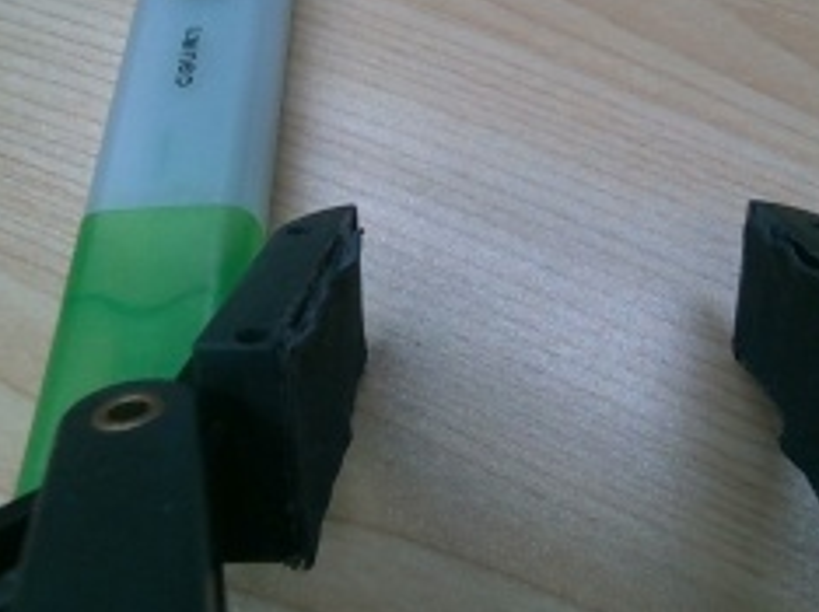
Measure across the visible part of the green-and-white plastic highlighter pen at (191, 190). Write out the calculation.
True span ≈ 2.5 cm
Opposite edges: (99, 168), (269, 210)
Span in the image = √((269 - 99)² + (210 - 168)²) = 175 px
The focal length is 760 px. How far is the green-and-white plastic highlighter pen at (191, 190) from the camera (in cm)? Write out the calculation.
Depth = focal length × true span / span in the image = 760 × 2.5 / 175 = 10.9 cm
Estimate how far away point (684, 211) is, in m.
0.122
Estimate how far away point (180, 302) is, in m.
0.098
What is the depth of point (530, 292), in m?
0.115
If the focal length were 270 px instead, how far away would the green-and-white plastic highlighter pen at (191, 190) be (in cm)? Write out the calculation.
Depth = focal length × true span / span in the image = 270 × 2.5 / 175 = 3.9 cm
